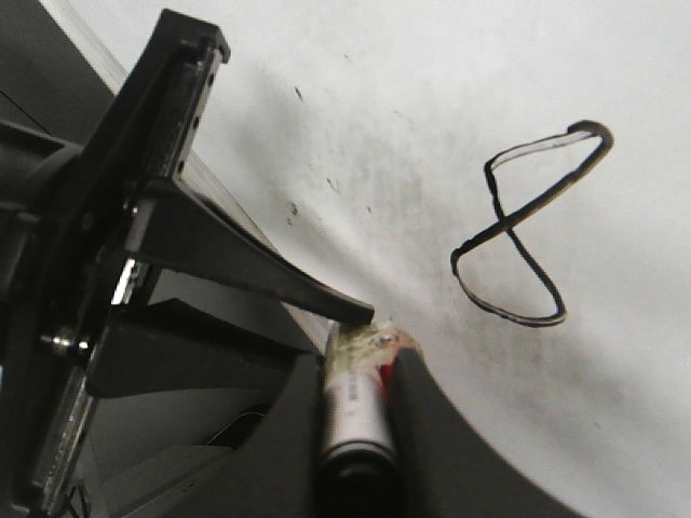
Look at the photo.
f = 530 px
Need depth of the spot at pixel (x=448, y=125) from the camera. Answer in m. 0.196 metres
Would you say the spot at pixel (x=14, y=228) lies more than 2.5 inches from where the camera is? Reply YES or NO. YES
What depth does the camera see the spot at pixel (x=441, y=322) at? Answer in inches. 8.7 inches
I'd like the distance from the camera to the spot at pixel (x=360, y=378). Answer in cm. 10.0 centimetres
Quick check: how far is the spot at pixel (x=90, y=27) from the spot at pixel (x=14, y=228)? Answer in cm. 29.7 centimetres
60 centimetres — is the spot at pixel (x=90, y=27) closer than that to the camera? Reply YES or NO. YES
